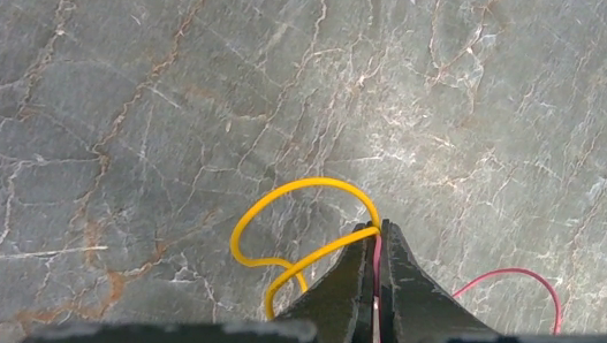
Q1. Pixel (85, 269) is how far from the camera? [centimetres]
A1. 16.3 cm

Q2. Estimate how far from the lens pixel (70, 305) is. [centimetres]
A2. 16.3 cm

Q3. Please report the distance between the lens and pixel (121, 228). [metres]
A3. 0.163 m

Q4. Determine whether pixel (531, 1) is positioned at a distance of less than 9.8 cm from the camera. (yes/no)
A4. no

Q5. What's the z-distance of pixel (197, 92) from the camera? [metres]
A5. 0.161 m

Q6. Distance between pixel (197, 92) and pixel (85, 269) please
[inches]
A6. 2.5 in

